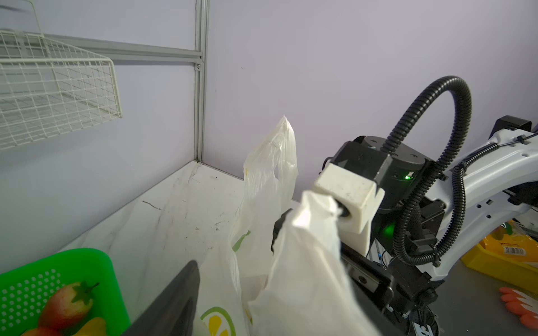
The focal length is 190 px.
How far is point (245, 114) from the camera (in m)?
0.730
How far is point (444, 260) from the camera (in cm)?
36.0
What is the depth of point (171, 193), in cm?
63.9
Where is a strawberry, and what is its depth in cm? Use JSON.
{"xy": [68, 306], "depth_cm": 30.1}
